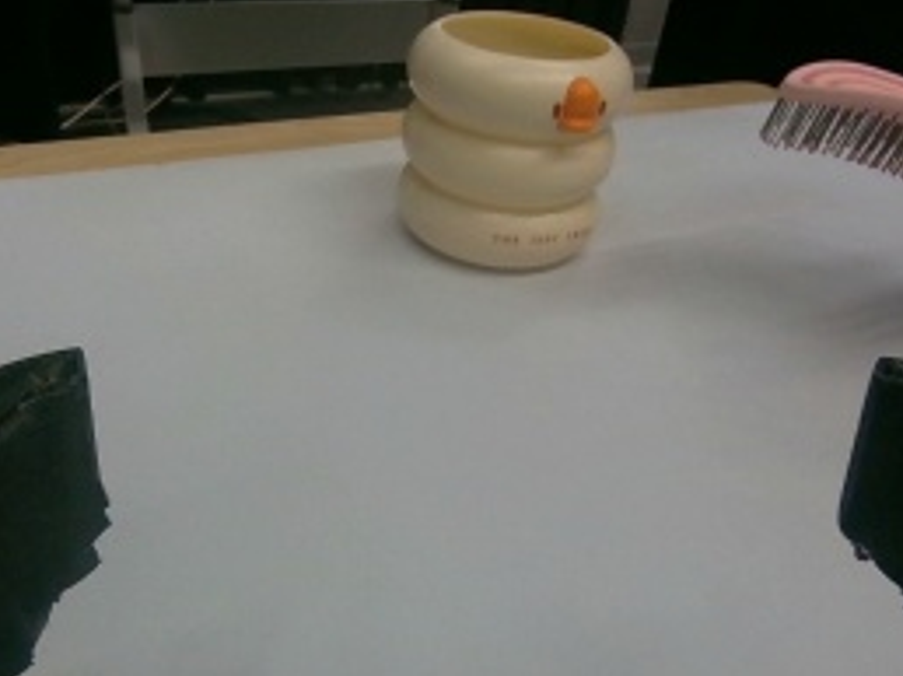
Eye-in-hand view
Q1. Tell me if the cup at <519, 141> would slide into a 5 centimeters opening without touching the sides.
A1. no

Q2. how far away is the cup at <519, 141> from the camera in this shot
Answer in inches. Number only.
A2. 12.9

